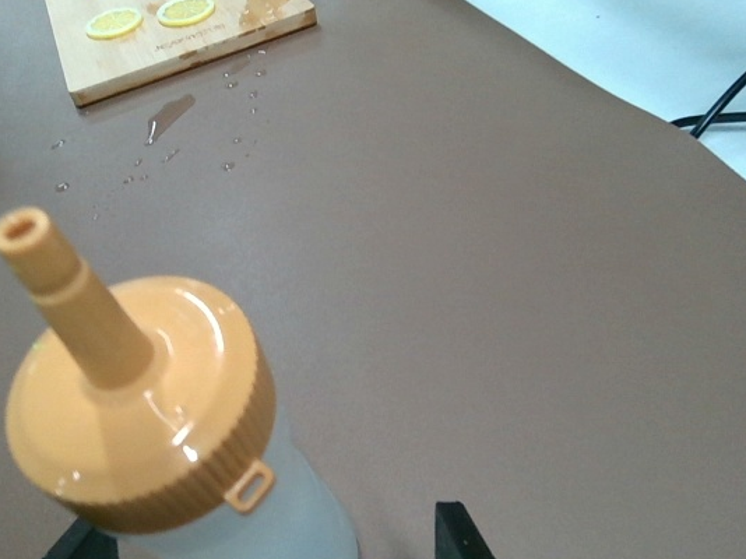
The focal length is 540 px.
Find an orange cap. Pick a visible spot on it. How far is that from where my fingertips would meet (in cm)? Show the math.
Where the fingertips would meet: at (277, 510), depth ≈ 16.4 cm
Orange cap: at (140, 410), depth ≈ 10.0 cm
Forward = object depth - fingertip depth = 10.0 - 16.4 = -6.4 cm
Right of the fingertips ≈ -2.1 cm
Down from the fingertips ≈ -4.2 cm
Distance = √(forward² + right² + down²) = √((-6.4)² + (-2.1)² + (-4.2)²) = 7.9 cm
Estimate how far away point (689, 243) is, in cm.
30.1
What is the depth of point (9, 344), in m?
0.329
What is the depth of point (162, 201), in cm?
39.0
